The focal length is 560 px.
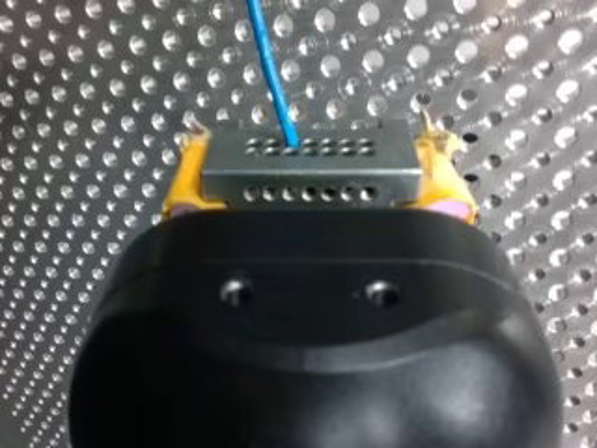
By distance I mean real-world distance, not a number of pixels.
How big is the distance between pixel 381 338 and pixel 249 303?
19mm

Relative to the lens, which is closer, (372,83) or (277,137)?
(277,137)

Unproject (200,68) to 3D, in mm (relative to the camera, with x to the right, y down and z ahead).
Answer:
(-50, -79, 284)

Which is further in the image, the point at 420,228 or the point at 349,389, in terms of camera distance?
the point at 420,228

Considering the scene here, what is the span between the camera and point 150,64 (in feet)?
0.957

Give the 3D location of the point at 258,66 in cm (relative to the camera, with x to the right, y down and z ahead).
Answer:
(-2.0, -7.7, 27.3)

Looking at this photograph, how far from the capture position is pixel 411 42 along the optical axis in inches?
9.72

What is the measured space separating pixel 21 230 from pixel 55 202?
0.144 feet

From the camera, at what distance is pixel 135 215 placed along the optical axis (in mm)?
343

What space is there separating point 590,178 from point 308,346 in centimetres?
22.3

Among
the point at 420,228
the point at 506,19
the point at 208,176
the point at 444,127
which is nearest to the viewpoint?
the point at 420,228

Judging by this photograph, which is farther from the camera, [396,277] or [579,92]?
[579,92]

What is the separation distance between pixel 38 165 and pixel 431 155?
29.3cm

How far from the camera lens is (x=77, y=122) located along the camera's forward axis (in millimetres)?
324

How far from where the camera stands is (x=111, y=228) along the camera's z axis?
35.4cm

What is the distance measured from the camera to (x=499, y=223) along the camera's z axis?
27.2cm

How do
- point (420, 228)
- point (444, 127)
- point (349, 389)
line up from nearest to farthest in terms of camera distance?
point (349, 389) → point (420, 228) → point (444, 127)

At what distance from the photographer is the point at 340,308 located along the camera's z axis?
2.96 inches

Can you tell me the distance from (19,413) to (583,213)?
0.475 metres

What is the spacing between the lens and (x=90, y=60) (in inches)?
11.86

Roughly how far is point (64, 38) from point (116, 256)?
0.138 metres

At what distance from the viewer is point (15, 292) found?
1.362ft

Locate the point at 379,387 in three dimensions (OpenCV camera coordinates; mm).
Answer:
(10, 20, 68)
